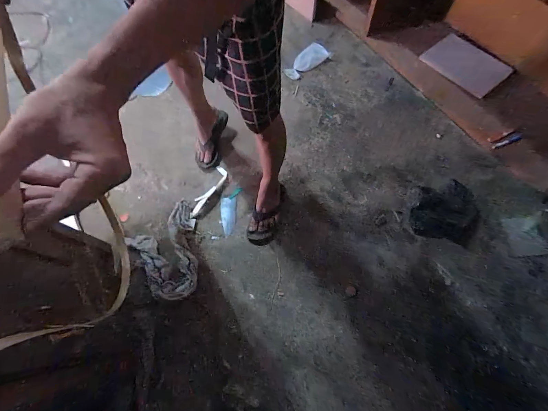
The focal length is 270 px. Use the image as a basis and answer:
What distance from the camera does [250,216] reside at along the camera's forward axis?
42.01 inches

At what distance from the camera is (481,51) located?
48.53 inches

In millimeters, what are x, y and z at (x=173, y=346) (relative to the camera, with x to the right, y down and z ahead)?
(-329, 463, 898)

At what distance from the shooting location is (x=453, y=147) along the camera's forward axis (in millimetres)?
1091

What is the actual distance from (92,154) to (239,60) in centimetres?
37.6

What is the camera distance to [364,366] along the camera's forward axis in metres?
0.783

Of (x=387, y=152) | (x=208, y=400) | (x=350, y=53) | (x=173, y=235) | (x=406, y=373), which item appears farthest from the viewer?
(x=350, y=53)

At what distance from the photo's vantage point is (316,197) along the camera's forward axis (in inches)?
44.42

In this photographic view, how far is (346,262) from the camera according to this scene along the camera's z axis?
0.994 meters

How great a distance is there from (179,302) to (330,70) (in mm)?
1293

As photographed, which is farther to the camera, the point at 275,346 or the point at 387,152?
the point at 387,152

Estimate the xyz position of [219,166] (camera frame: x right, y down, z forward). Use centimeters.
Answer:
(-23.2, -16.9, 117.3)

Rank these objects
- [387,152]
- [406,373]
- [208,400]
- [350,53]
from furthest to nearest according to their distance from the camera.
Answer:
1. [350,53]
2. [387,152]
3. [208,400]
4. [406,373]

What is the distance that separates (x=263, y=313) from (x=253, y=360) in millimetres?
144

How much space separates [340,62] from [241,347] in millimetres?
1404

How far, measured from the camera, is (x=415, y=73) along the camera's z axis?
1.396 meters

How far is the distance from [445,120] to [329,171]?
57.4 centimetres

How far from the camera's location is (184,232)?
3.466ft

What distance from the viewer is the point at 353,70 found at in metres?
1.416

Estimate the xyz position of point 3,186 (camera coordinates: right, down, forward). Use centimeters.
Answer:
(-19.3, -1.3, 19.5)

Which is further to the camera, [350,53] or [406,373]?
[350,53]

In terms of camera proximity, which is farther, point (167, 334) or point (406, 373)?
point (167, 334)

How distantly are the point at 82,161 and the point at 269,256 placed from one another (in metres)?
0.841
